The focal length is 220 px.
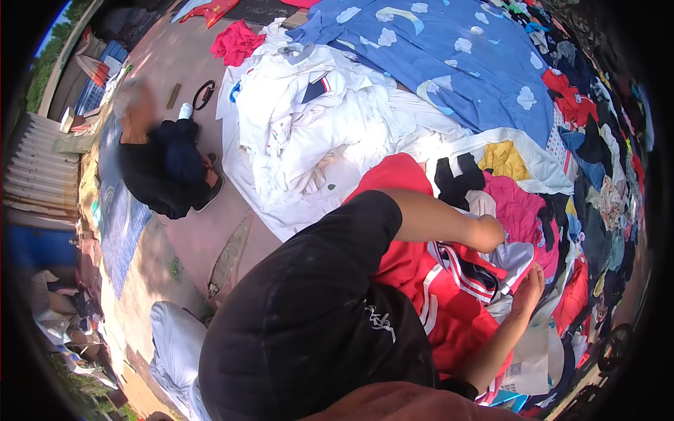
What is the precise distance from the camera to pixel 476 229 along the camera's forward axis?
1.219 feet

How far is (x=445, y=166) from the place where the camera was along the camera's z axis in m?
0.847

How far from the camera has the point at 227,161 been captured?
3.721 ft

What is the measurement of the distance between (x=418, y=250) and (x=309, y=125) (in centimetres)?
62.5

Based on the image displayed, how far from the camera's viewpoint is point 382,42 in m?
0.950

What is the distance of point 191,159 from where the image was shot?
0.943 meters

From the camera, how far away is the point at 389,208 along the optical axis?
0.320 m

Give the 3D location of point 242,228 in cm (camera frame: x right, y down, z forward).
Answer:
(-46.9, 15.0, 105.1)

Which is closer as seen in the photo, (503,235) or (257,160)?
(503,235)

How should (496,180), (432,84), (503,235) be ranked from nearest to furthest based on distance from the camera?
1. (503,235)
2. (496,180)
3. (432,84)

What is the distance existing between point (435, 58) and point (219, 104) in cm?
134.7

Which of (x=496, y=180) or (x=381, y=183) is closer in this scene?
(x=381, y=183)

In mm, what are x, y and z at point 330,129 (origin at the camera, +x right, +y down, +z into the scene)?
(-8, -285, 843)

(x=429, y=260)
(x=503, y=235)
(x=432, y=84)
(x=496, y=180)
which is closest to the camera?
(x=503, y=235)

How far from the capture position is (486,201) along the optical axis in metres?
0.708

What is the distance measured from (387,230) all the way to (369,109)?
73.2 centimetres

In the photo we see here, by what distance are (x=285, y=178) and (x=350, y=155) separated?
1.008 ft

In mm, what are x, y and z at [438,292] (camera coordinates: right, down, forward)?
(340, 298, 590)

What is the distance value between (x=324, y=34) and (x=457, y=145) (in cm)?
95.3

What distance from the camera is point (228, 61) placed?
1.193m

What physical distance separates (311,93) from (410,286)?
714 millimetres

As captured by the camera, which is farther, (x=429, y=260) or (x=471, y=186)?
(x=471, y=186)

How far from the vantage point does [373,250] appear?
0.265 m
